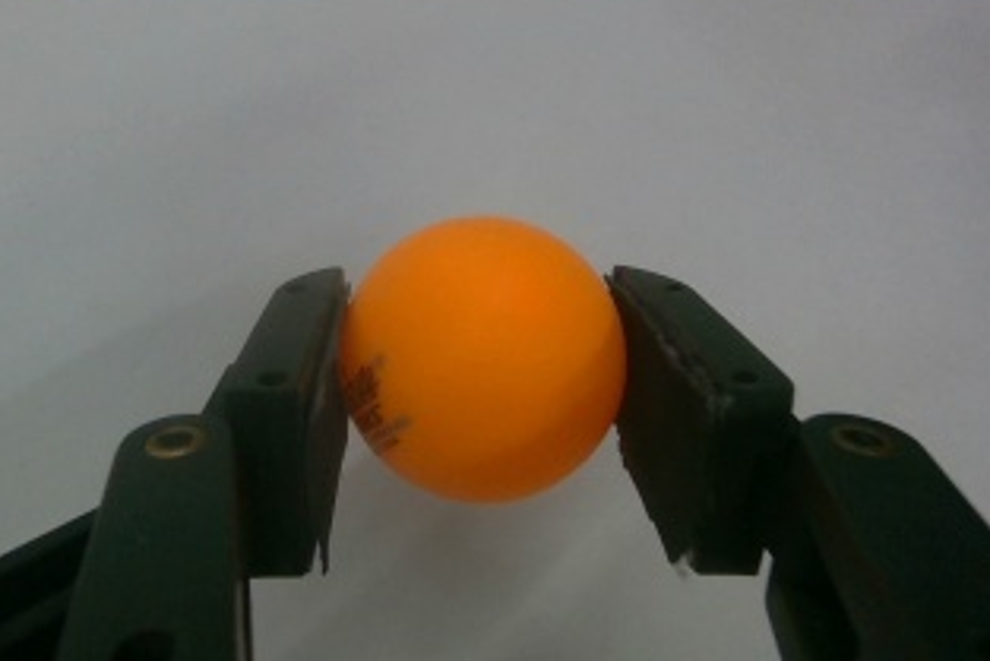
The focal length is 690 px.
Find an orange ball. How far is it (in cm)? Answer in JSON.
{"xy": [482, 343], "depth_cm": 7.0}
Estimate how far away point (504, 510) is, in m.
0.142
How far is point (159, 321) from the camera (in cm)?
15.1
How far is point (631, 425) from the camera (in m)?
0.084
